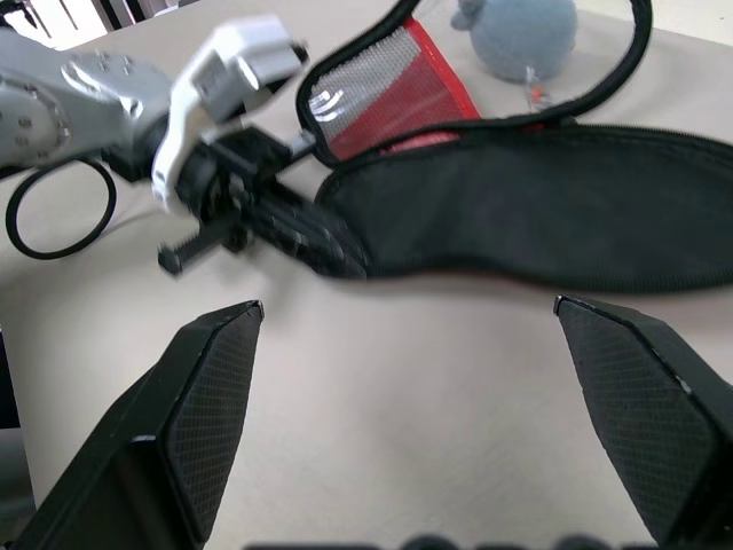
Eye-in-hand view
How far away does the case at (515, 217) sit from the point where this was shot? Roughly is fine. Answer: 10 inches
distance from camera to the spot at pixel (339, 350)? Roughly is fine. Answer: 9 inches
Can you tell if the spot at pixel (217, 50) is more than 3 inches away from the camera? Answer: yep
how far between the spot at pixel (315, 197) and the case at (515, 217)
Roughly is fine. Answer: 5 inches
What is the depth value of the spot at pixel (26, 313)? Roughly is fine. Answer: 11 inches
